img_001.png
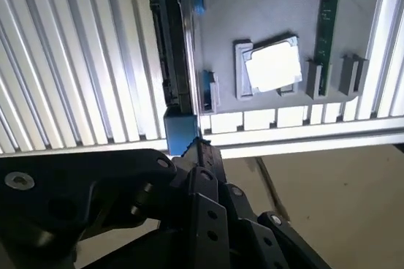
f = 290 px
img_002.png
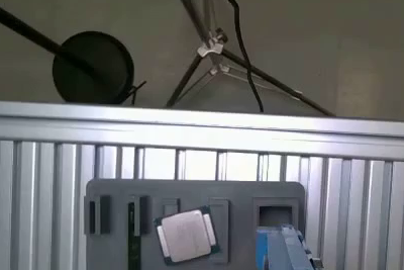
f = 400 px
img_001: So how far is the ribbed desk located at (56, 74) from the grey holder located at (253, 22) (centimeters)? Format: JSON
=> {"estimate_cm": 22.2}
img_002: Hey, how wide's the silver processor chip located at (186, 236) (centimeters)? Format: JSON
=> {"estimate_cm": 5.0}
